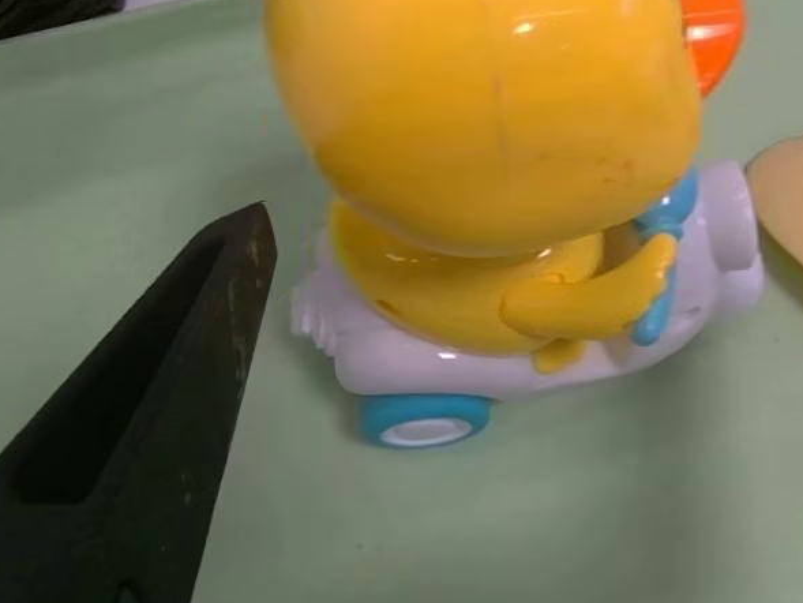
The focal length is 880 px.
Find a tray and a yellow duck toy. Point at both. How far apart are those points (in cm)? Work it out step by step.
Tray: pixel (683, 558), depth ≈ 16.9 cm
Yellow duck toy: pixel (490, 63), depth ≈ 9.2 cm
Offset across the image ≈ 8.5 cm
Depth offset = 16.9 - 9.2 = 7.7 cm
Distance = √(offset across the image² + depth offset²) = √(8.5² + 7.7²) = 11.5 cm
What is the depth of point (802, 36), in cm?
22.5
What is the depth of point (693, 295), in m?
0.157
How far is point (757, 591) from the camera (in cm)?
16.6
